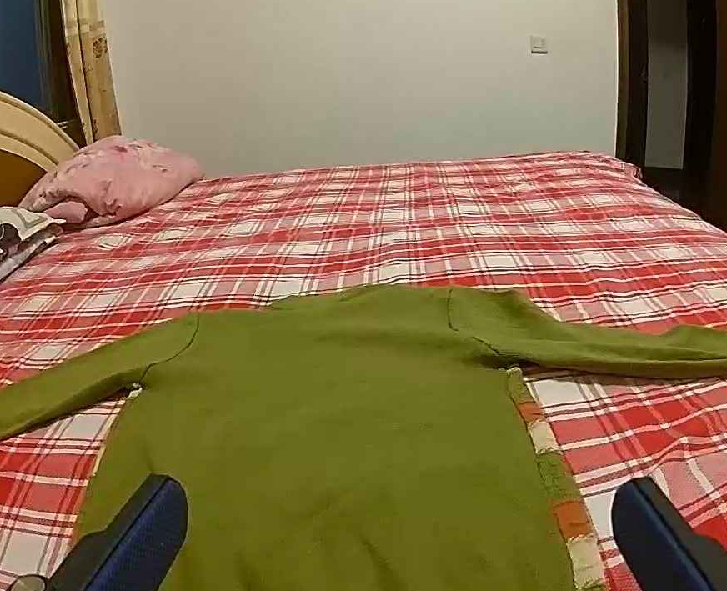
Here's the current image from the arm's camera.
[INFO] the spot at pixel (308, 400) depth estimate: 46 centimetres
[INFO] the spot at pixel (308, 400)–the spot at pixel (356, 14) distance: 201 centimetres
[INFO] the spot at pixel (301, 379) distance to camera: 49 centimetres
